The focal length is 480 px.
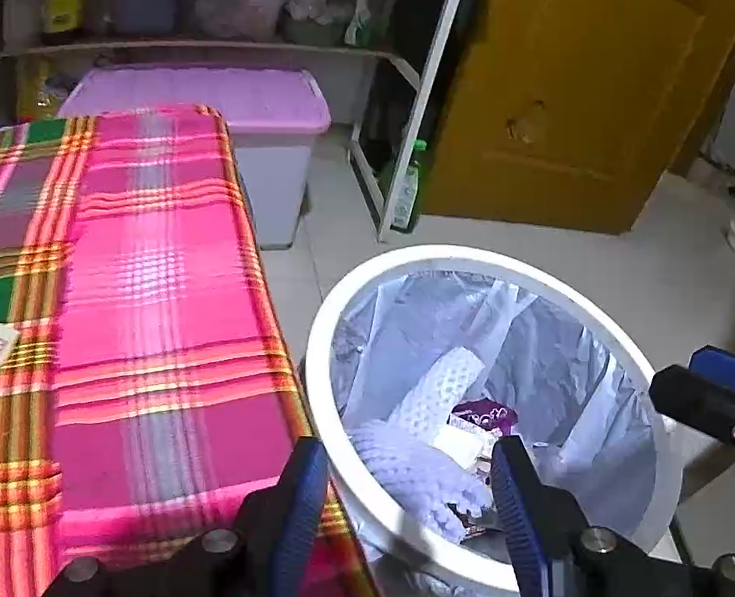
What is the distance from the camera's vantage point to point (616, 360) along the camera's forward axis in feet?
1.04

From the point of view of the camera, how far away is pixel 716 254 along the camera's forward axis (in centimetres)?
167.7

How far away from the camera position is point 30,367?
0.17 m

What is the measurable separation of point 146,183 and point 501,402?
0.33 meters

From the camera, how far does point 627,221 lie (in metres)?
1.46

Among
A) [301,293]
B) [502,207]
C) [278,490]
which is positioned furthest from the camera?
[502,207]

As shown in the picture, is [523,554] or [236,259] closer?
[523,554]

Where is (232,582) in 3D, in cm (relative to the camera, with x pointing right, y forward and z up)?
(-2.4, 6.8, -4.7)

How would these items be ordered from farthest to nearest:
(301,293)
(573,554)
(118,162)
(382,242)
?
(382,242)
(301,293)
(118,162)
(573,554)

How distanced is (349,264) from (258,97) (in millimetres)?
419

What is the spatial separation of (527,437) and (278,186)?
70.8cm

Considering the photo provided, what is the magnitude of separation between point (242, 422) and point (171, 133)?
0.849 ft

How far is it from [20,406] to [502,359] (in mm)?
340

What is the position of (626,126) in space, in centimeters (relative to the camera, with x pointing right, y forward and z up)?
(73.9, 118.3, 51.5)

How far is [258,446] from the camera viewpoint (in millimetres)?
174

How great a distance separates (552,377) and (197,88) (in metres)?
0.87

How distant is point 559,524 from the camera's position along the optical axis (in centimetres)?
7.9

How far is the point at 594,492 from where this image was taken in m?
0.28

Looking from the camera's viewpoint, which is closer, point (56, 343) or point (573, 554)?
point (573, 554)

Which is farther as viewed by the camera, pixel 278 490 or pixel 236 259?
pixel 236 259

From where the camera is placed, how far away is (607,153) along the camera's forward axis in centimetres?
124.3

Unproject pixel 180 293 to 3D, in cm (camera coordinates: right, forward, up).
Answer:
(-9.2, 22.3, 0.3)

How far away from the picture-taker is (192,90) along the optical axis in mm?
869
